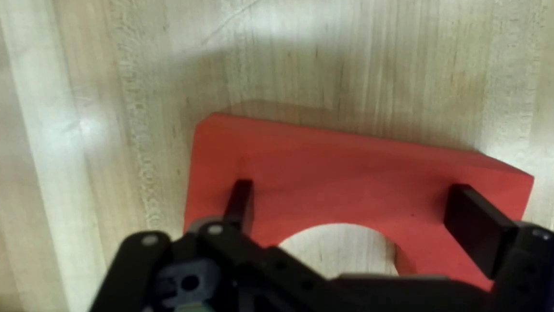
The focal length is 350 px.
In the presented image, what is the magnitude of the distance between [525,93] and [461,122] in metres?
0.034

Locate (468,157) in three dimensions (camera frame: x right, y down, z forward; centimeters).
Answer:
(9.1, 0.1, 16.6)

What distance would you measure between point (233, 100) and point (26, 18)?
4.11 inches

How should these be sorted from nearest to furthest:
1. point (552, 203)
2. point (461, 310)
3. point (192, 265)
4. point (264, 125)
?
point (461, 310)
point (192, 265)
point (264, 125)
point (552, 203)

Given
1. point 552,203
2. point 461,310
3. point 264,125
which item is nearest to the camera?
point 461,310

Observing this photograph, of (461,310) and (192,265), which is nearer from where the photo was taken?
(461,310)

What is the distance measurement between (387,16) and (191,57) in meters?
0.098

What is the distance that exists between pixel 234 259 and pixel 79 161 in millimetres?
133

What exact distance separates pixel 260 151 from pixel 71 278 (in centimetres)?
14.2

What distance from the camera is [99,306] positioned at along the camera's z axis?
8.1 cm

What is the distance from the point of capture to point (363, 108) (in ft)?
0.591

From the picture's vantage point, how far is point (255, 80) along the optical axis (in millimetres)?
177

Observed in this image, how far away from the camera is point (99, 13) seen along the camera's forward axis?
0.556ft

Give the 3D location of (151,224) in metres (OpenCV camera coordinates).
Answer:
(-0.069, 0.038, 0.197)

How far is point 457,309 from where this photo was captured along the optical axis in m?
0.083

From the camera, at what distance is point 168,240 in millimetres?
106

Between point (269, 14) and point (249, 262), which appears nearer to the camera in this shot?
point (249, 262)

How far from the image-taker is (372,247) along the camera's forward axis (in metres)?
0.200

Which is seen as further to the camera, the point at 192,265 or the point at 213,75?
the point at 213,75

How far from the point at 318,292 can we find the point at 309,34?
5.06 inches

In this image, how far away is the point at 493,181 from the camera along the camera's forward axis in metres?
0.154

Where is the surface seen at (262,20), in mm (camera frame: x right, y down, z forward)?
(-7, -65, 170)

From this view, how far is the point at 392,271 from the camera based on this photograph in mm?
203
